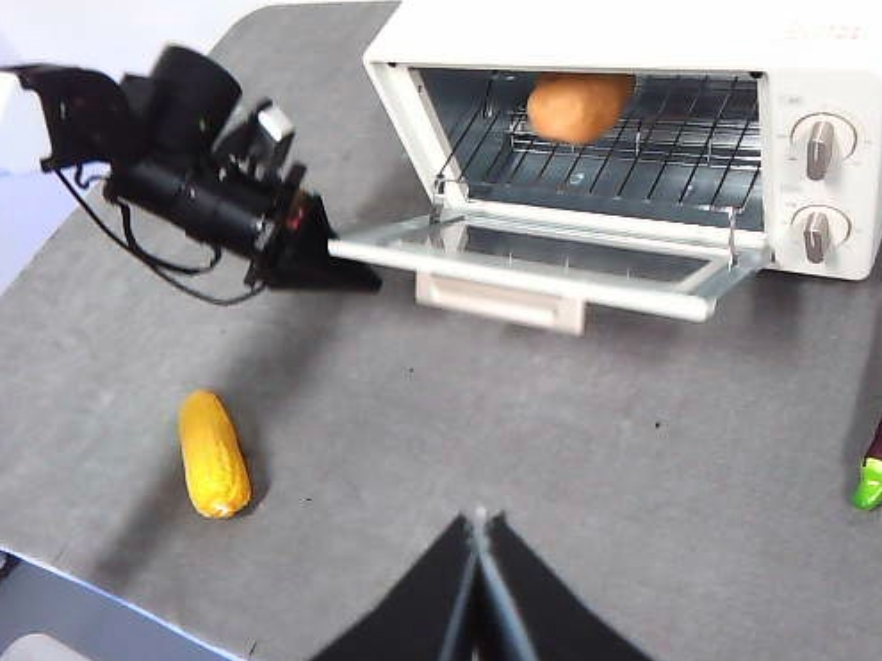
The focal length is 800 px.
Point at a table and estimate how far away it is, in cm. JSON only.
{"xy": [649, 471], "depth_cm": 56.6}
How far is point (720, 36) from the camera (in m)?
0.480
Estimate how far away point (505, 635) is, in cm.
9.8
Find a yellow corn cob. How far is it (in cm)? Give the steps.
Position in the image: (216, 455)
Opposite edges: (182, 460), (241, 448)
Size in the image = sqrt((241 - 182)**2 + (460 - 448)**2) = 60 px
Physical size ~ 4.6 cm
Depth = focal length * physical size / size in the image = 800 * 4.6 / 60 = 61.3 cm
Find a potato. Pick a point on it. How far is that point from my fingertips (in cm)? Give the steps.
Where the fingertips would meet: at (483, 533), depth ~ 13.4 cm
Potato: at (578, 104), depth ~ 56.5 cm
Ahead = object depth - fingertip depth = 56.5 - 13.4 = 43.1 cm
Right of the fingertips ~ 6.6 cm
Down from the fingertips ~ -21.9 cm
Straight-line distance = sqrt(ahead**2 + right**2 + down**2) = sqrt(43.1**2 + 6.6**2 + (-21.9)**2) = 48.8 cm
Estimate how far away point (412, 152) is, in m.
0.685
